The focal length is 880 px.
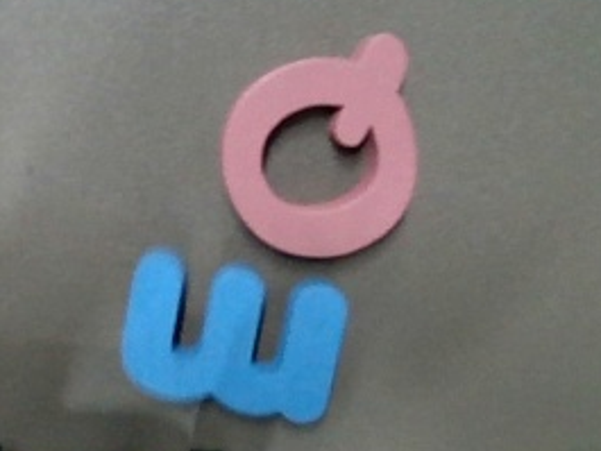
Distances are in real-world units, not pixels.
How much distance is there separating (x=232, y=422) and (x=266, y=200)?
0.042m

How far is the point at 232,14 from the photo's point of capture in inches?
5.82

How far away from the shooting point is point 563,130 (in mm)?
158

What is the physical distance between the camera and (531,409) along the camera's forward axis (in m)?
0.165

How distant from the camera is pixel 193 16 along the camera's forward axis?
0.483ft

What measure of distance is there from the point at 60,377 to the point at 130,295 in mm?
20

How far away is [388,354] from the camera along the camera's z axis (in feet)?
0.527

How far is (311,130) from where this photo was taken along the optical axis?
153mm

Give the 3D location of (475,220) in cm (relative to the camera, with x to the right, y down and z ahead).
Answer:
(2.9, -0.1, 15.9)

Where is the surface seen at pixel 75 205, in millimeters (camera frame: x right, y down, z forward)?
(-39, -4, 150)

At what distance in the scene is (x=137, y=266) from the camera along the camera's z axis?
152 mm

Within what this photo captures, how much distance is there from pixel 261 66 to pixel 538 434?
8.1 cm

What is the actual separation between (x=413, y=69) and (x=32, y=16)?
6.5 centimetres

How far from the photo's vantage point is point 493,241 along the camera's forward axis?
0.523 ft

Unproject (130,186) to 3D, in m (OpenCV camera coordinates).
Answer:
(-0.030, -0.007, 0.151)

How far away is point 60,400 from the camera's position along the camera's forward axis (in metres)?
0.155

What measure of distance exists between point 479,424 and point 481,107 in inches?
2.21

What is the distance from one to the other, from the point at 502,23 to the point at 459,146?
22 mm
